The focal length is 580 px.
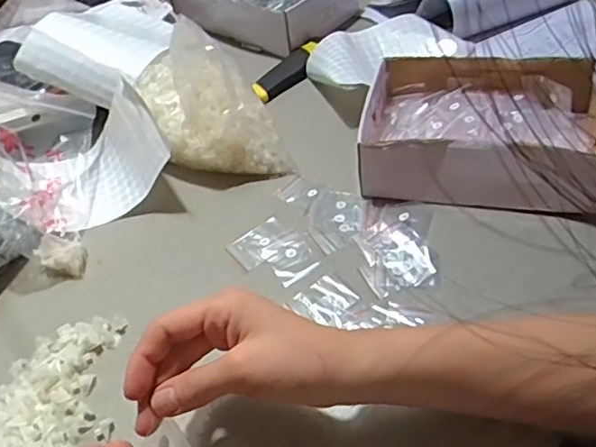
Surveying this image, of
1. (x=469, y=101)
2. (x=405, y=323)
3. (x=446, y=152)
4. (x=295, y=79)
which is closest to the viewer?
(x=405, y=323)

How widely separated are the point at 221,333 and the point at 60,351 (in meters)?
0.190

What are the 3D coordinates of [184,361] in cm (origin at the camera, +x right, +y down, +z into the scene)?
(-7.1, 8.6, 36.6)

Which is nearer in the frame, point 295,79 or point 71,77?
point 71,77

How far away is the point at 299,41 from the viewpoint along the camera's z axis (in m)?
0.763

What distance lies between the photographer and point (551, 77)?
58.6 cm

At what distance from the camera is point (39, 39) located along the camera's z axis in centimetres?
64.1

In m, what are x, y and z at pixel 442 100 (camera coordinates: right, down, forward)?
(0.152, -0.130, 0.602)

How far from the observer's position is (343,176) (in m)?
0.617

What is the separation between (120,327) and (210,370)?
0.184 metres

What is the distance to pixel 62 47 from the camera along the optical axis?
64.2 centimetres

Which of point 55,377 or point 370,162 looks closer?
point 55,377

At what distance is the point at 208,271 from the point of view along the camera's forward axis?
21.16 inches

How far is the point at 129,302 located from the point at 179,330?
7.38 inches

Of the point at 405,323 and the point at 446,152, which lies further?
the point at 446,152

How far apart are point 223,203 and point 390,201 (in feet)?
0.558

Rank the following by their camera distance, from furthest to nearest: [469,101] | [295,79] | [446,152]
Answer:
1. [295,79]
2. [469,101]
3. [446,152]

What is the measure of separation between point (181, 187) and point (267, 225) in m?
0.110

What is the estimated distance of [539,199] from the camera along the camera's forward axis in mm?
517

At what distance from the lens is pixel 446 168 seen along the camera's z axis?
537mm

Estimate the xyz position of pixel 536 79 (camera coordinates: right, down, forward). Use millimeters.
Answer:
(253, -152, 599)

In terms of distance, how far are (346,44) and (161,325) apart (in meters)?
0.472

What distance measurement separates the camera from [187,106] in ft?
1.956
